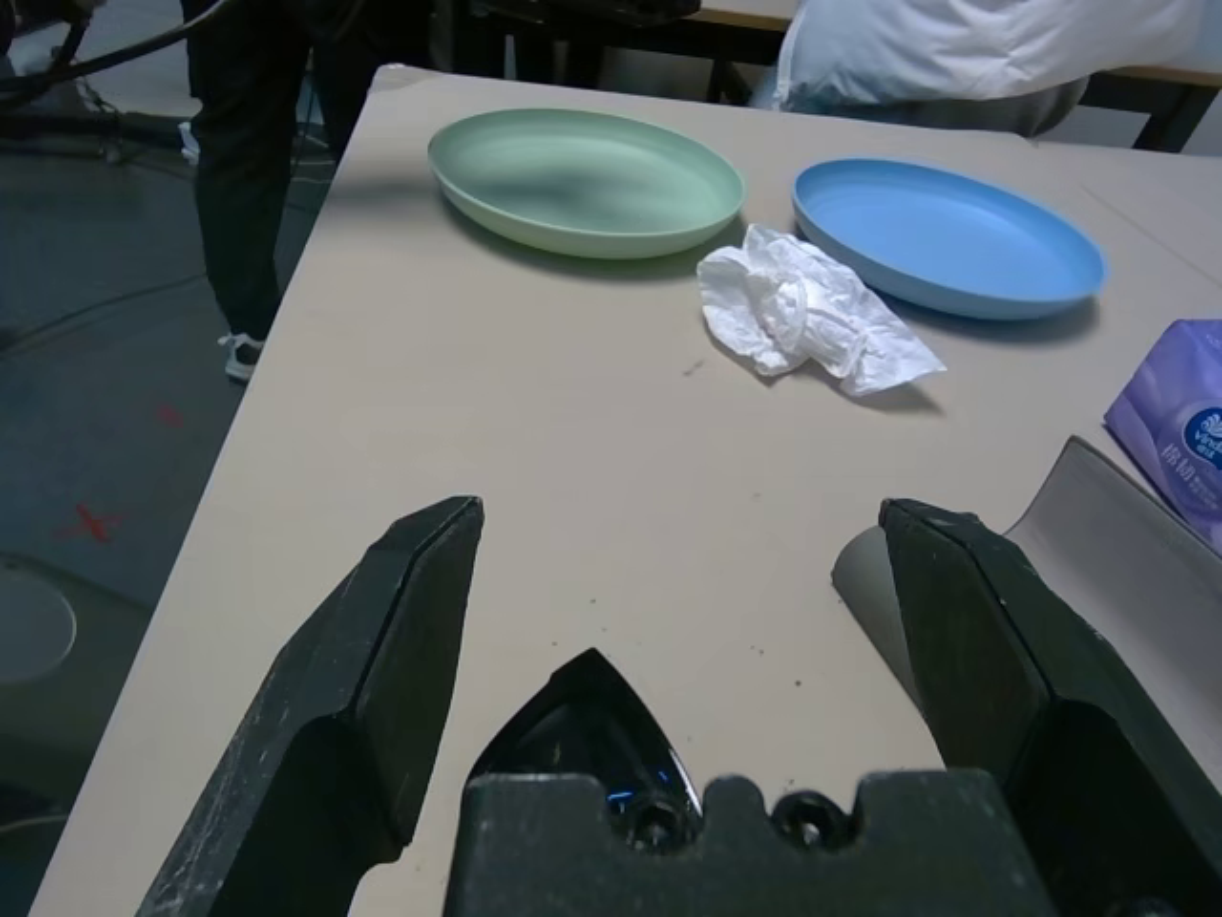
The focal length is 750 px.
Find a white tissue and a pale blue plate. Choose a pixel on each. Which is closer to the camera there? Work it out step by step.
White tissue: at (783, 304), depth ~ 34.0 cm
Pale blue plate: at (940, 239), depth ~ 48.4 cm
Comparison: 34.0 < 48.4
Closer to the camera: white tissue
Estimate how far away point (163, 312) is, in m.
1.415
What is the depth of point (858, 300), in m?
0.354
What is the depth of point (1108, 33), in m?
0.718
